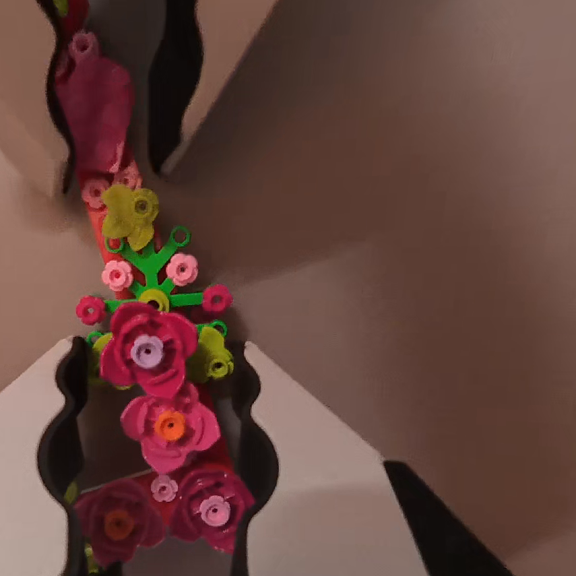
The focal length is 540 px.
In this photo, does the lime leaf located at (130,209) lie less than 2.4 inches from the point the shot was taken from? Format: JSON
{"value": false}
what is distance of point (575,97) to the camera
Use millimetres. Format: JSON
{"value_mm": 181}
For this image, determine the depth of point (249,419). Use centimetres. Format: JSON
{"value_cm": 10.1}
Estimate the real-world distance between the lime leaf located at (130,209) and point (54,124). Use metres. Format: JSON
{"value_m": 0.030}
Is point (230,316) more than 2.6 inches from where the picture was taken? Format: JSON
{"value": true}
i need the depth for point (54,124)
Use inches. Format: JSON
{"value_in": 4.1}
